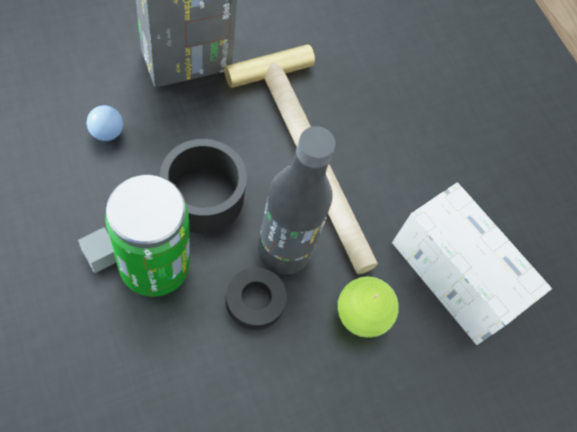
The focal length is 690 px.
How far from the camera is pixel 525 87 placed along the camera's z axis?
0.910 m

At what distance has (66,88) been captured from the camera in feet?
2.708

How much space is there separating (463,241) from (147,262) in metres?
0.320

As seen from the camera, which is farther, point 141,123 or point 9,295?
point 141,123

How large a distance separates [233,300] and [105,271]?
142mm

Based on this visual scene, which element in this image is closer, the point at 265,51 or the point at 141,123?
the point at 141,123

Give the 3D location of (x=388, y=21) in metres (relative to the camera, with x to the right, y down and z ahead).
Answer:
(0.134, -0.262, 0.930)

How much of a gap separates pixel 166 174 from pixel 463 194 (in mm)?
318

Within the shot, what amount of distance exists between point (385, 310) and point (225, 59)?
365 millimetres

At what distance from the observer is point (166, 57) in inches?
31.34

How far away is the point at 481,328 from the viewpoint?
0.721m

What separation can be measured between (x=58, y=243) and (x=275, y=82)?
1.036ft

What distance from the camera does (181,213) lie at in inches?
24.30

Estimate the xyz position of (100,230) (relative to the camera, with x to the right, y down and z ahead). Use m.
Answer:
(-0.197, 0.016, 0.722)

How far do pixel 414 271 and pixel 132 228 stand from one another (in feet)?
1.088

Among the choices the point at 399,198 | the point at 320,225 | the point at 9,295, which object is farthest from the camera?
the point at 399,198

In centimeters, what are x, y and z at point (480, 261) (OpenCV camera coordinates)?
(19.5, 4.6, 70.5)

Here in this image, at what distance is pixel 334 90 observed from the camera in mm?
871

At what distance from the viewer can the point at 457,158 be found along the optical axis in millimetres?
850

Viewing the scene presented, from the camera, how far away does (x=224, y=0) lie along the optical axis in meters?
0.746

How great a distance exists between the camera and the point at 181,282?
0.730m

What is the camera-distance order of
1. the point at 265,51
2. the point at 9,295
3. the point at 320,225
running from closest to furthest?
the point at 320,225 < the point at 9,295 < the point at 265,51

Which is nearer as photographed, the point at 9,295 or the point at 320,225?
the point at 320,225
